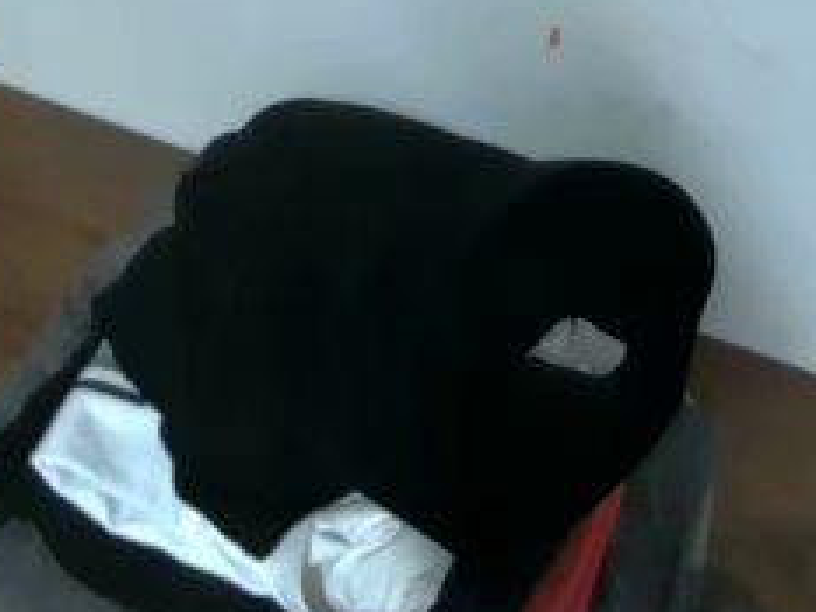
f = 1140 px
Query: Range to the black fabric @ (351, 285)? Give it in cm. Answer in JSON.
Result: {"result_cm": 44.9}
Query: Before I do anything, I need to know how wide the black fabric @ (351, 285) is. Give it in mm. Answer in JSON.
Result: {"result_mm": 223}
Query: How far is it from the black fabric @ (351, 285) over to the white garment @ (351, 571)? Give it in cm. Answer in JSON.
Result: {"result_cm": 10.9}
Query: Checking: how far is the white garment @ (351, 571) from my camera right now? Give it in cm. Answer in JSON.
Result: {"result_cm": 42.9}
